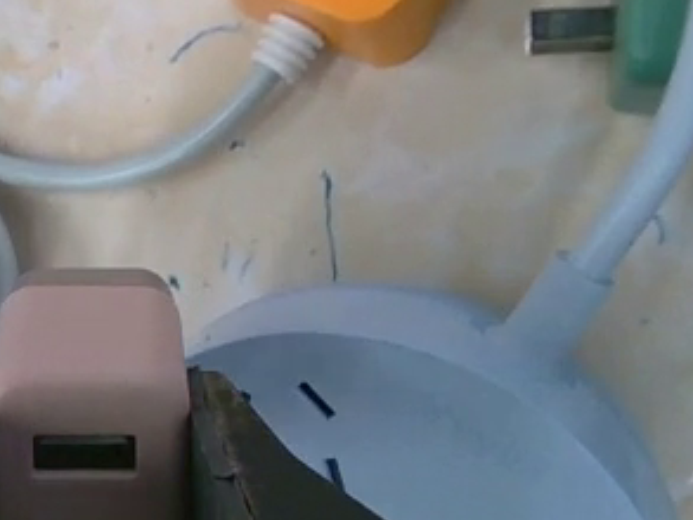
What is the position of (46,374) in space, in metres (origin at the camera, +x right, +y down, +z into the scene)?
(-0.036, 0.014, 0.118)

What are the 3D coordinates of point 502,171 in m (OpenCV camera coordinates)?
(0.032, -0.019, 0.228)

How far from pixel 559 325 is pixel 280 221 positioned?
8.3cm

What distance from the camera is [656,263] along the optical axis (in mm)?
221

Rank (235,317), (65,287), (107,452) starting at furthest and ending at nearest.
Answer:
(235,317) > (65,287) > (107,452)

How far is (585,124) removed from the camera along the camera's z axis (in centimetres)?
22.6

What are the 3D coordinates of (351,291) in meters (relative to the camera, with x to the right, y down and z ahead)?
(0.000, 0.006, 0.190)

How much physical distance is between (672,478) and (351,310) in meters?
0.079

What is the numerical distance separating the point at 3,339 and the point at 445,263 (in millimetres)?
121

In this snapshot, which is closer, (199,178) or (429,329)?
(429,329)

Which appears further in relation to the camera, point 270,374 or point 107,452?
point 270,374

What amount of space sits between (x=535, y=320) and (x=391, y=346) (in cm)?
2.3

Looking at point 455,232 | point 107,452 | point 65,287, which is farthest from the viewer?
point 455,232

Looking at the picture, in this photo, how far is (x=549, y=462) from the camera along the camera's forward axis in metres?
0.168

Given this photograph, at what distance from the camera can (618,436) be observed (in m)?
0.181

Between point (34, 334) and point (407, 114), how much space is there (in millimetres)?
125

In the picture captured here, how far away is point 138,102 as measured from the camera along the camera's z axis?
9.68 inches

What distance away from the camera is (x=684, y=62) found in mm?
166

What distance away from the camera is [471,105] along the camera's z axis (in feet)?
0.758

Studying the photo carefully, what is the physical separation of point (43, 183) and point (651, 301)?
138mm

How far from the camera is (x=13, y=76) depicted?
0.253 metres

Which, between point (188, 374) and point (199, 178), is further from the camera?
point (199, 178)

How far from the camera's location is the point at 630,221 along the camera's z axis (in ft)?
0.549
